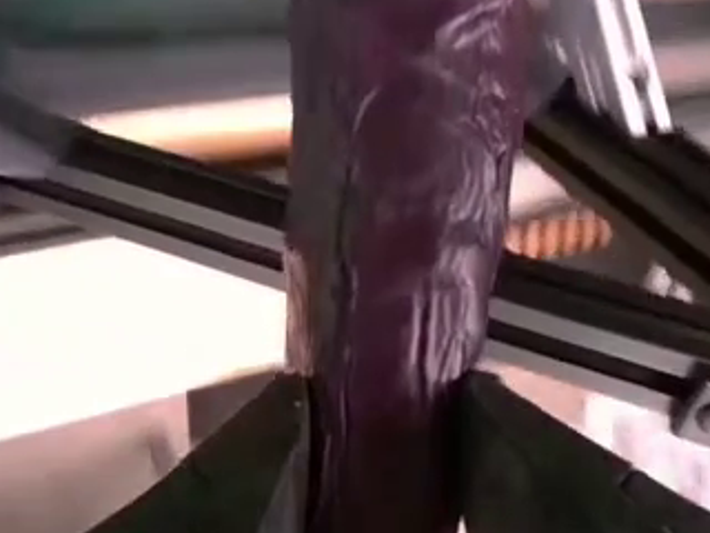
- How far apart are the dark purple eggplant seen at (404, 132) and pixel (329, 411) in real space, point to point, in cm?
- 3.7 centimetres
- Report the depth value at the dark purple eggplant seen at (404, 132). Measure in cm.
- 9.0 centimetres
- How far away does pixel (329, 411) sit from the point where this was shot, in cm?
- 9.4 centimetres
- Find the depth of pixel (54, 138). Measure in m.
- 0.193 metres
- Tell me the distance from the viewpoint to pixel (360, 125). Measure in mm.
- 90 millimetres
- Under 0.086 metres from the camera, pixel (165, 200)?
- no
